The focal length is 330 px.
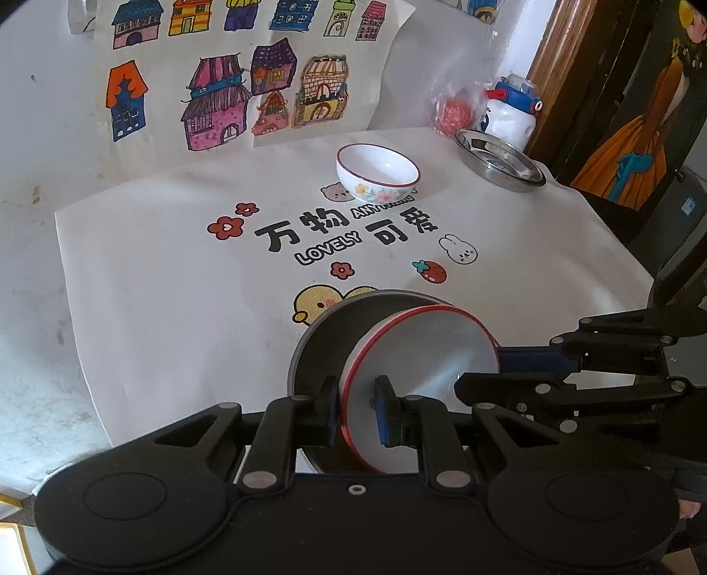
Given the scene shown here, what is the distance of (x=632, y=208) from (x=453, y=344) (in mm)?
1408

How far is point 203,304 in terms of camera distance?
0.21 metres

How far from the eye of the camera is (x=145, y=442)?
6.5cm

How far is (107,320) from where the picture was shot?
185 millimetres

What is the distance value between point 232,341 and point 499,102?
0.58m

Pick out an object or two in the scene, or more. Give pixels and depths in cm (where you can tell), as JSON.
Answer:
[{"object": "shiny steel dish", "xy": [499, 159]}, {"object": "grey metal pan", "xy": [327, 350], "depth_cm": 16.2}, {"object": "blue cap", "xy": [521, 99], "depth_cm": 45.2}, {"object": "counter", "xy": [177, 301], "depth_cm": 20.9}]

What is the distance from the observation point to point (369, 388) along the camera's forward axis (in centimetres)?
14.4

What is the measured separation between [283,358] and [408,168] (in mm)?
247

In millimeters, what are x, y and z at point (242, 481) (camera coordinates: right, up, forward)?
(-23, -35, 57)

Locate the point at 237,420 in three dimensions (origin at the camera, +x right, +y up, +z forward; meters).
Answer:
(-0.035, -0.034, 0.089)

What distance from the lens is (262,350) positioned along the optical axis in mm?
203

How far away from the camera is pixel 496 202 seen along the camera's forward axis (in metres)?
0.41

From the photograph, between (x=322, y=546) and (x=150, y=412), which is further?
(x=150, y=412)

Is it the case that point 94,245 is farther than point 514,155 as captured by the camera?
No

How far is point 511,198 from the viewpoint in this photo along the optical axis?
427mm

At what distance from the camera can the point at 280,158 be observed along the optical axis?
0.35 meters

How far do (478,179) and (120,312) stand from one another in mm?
467

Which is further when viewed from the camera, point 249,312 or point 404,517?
point 249,312
